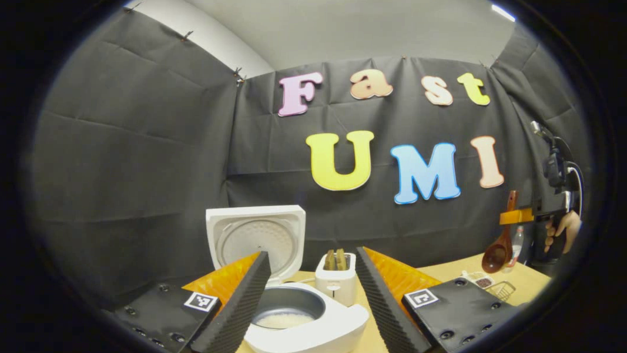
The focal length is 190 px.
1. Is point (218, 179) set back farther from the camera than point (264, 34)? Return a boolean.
false
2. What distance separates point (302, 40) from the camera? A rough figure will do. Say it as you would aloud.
seven feet
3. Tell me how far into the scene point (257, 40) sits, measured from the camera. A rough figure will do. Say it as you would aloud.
seven feet
